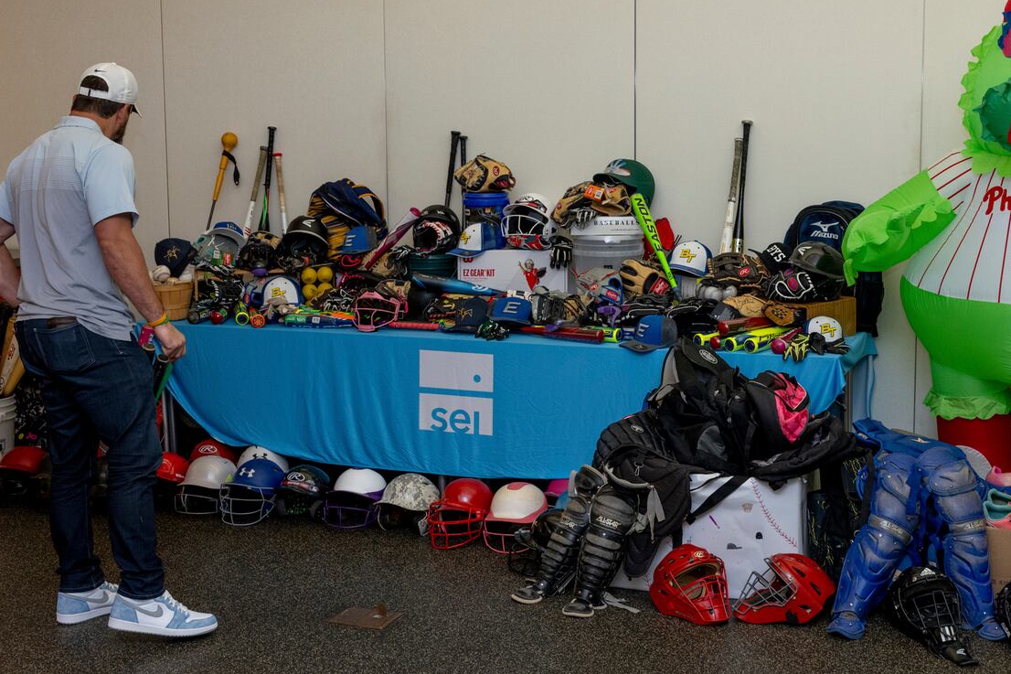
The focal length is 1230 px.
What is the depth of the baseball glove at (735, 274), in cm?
467.6
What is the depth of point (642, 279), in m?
4.699
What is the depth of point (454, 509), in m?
4.449
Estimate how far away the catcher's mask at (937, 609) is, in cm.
352.9
